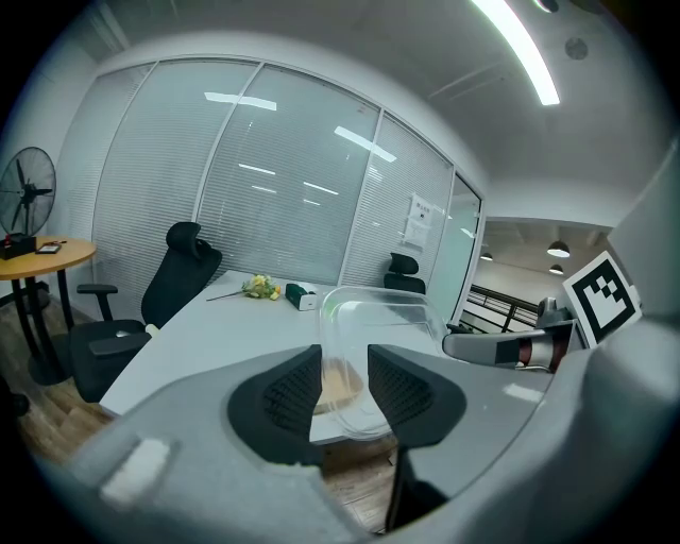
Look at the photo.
* **range delta the surface at (460, 243) minus the surface at (423, 274) (m):** 0.3
* **range delta the surface at (446, 281) minus the surface at (310, 200) (m):** 0.9
* **the surface at (461, 199) depth (from camera) (m):** 1.8
* **the surface at (437, 179) camera depth (m):** 1.5
* **the surface at (435, 134) distance from lens (m):** 1.3
